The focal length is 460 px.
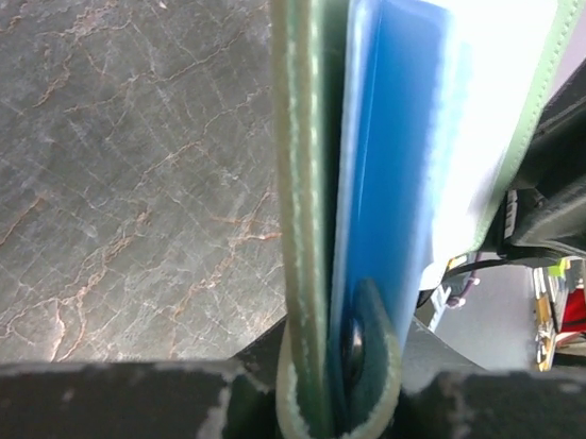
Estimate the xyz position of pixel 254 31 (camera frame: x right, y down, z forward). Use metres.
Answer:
(-0.023, -0.117, 0.291)

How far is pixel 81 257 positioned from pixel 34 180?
37 millimetres

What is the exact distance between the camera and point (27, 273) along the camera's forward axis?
7.75 inches

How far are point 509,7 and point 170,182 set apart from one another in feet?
0.588

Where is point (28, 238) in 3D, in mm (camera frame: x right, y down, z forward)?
(-104, 8, 198)

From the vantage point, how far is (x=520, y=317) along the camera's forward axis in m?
0.703

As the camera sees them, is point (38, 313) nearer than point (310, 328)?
No

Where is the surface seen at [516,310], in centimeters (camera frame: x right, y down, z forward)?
(35.6, 14.6, 69.0)

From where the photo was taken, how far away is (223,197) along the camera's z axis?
270 mm

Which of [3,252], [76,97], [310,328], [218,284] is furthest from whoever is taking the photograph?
[218,284]

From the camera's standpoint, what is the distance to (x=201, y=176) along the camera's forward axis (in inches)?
10.17

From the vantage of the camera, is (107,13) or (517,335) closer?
(107,13)

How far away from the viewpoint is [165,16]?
24.5 cm

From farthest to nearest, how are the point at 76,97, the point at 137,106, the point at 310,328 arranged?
the point at 137,106 > the point at 76,97 > the point at 310,328

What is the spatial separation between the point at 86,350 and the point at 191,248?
0.069 m

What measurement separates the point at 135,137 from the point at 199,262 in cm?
7.1

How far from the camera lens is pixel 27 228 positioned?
0.647 ft

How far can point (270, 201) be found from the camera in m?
0.297

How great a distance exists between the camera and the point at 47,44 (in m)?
0.204

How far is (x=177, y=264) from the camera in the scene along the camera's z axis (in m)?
0.246

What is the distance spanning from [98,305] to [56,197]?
50 millimetres

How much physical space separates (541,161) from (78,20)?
0.689 ft

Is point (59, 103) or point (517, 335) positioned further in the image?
point (517, 335)
